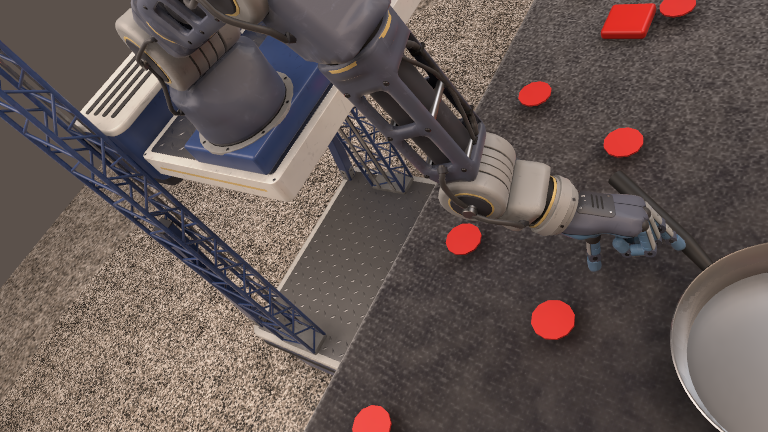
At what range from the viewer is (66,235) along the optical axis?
8.871ft

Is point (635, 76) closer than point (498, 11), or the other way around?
point (635, 76)

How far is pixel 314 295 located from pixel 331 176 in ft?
2.124

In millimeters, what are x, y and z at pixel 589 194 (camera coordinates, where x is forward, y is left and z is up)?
(640, -218, 23)

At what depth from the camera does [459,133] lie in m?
0.569

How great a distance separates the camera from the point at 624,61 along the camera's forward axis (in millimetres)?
944

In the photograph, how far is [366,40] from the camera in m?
0.463

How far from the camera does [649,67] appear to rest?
36.06 inches

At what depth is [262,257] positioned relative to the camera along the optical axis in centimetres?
209.3

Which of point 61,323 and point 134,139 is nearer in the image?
point 134,139

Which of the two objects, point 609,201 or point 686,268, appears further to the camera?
point 686,268

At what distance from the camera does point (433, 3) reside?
256.3 centimetres

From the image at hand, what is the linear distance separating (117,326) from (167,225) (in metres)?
1.168

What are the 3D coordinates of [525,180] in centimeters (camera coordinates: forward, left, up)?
(62.3, -14.6, 3.7)

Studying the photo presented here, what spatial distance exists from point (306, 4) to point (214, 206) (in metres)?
2.029

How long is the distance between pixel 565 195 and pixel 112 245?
2312 millimetres

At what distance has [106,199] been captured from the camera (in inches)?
44.63

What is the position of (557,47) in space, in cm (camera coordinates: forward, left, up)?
(102.5, -29.5, 28.7)

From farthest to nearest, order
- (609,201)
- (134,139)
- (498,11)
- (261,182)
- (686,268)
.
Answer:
(498,11)
(134,139)
(261,182)
(686,268)
(609,201)

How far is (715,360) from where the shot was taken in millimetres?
639

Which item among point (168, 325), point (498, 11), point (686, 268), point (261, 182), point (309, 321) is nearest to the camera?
point (686, 268)

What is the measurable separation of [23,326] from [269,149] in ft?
7.006

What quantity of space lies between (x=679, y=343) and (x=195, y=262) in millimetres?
1009
